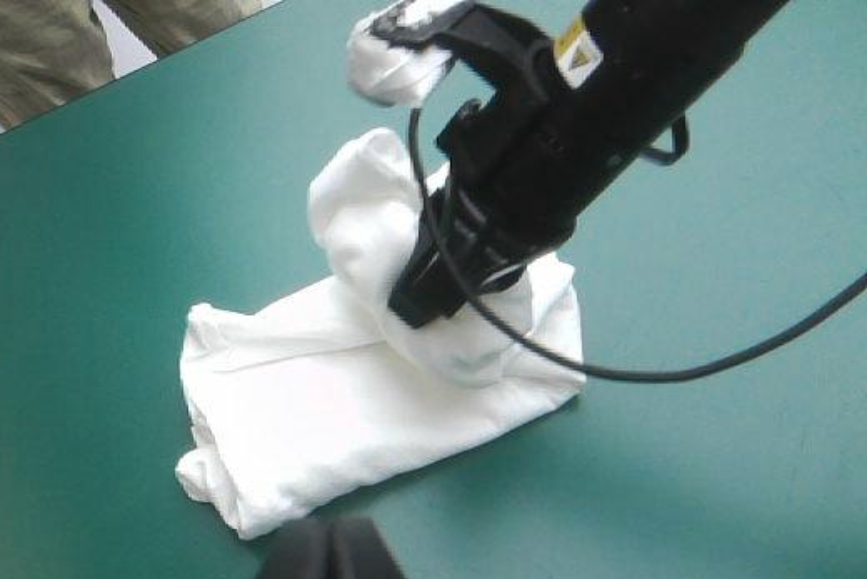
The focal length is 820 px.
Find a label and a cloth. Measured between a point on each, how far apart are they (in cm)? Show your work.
Label: pixel (576, 50), depth ≈ 32.2 cm
Cloth: pixel (317, 399), depth ≈ 50.3 cm
Difference across the image ≈ 17.7 cm
Depth difference = 50.3 − 32.2 = 18.1 cm
Distance = √(difference across the image² + depth difference²) = √(17.7² + 18.1²) = 25.3 cm
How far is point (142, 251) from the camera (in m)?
0.59
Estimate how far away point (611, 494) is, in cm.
45.9
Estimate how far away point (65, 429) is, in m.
0.53
